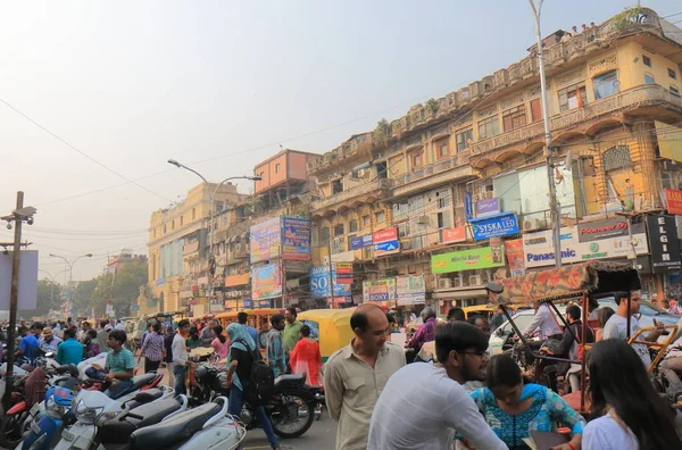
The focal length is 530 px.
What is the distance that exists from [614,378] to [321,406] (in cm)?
734

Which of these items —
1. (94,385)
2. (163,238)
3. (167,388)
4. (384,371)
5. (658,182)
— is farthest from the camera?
(163,238)

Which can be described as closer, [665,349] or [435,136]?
[665,349]

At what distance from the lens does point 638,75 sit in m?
22.2

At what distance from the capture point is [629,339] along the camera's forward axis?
500cm

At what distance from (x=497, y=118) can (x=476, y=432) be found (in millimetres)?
27493

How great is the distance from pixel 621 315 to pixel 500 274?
21029 millimetres

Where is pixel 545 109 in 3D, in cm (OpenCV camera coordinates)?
(741, -419, 1914)

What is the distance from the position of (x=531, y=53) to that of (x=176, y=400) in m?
25.7

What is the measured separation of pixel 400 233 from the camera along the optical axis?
1298 inches

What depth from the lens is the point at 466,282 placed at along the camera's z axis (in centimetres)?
2791

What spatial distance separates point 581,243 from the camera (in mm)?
22000

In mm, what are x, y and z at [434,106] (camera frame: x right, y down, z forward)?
(5597, -7090, 31469)

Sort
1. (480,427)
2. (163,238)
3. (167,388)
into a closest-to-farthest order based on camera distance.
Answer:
(480,427), (167,388), (163,238)

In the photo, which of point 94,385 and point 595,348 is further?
point 94,385

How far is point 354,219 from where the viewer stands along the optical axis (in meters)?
37.9

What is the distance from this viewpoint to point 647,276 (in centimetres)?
2050

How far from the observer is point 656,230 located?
2005cm

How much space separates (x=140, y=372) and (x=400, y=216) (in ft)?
62.6

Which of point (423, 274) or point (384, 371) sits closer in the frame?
point (384, 371)

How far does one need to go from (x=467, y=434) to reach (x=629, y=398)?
2.28 ft

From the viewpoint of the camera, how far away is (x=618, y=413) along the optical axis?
7.03 ft

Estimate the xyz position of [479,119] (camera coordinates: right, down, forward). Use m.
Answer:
(7.52, -5.72, 28.70)
